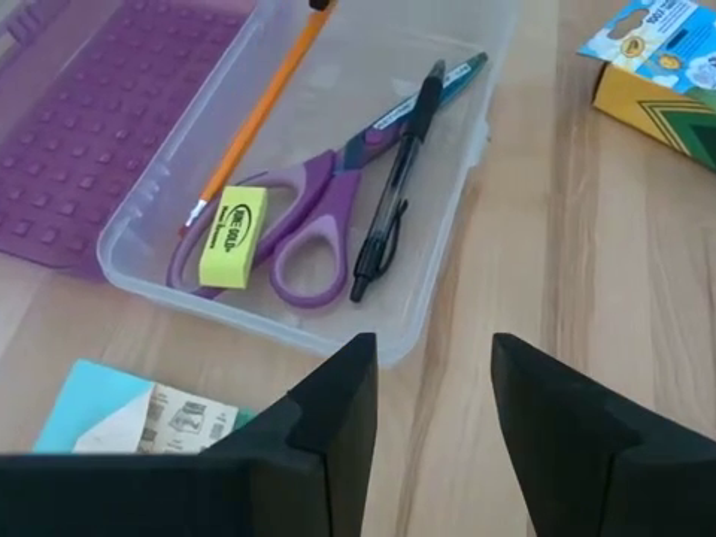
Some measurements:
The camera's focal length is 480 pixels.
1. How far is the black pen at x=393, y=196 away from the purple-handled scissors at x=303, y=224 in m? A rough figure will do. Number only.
0.04
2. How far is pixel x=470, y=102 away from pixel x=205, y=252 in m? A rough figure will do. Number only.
0.16
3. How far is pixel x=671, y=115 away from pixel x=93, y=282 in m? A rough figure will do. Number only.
0.29
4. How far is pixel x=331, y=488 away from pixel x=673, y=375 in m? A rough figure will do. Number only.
0.18
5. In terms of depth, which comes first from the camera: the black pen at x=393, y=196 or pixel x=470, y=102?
black pen at x=393, y=196
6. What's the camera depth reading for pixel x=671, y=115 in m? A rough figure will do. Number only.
0.22
